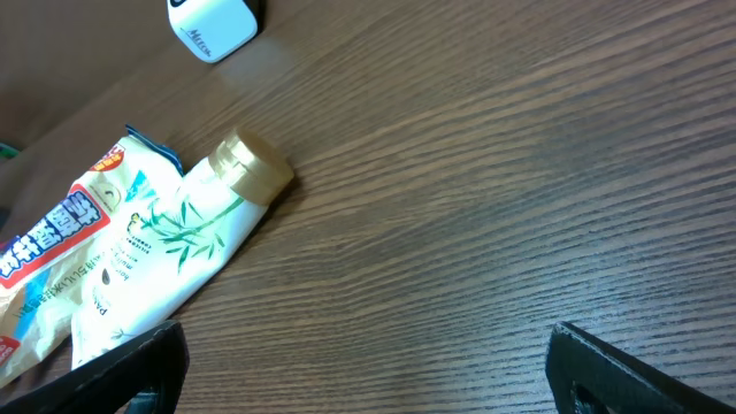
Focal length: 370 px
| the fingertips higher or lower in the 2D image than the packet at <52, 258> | lower |
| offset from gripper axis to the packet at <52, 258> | left 246 millimetres, then down 87 millimetres |
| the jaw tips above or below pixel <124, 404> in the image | above |
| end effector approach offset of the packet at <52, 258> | 172 millimetres |
